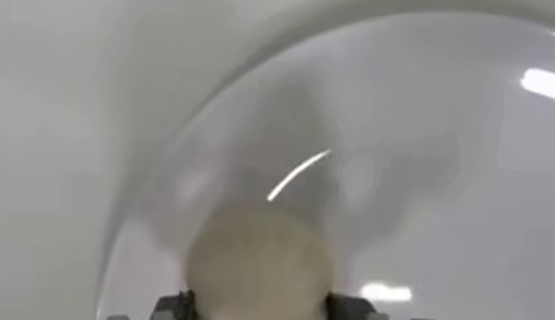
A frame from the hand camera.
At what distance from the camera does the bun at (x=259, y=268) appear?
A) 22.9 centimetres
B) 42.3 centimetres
A
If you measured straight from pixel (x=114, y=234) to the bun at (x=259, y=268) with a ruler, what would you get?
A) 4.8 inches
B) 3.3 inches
B
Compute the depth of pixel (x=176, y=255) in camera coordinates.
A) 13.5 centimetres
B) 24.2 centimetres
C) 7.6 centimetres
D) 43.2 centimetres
B
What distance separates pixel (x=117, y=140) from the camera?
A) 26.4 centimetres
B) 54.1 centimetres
A
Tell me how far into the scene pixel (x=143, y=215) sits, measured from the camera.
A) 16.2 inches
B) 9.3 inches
B
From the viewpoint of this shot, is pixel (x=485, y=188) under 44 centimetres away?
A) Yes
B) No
A
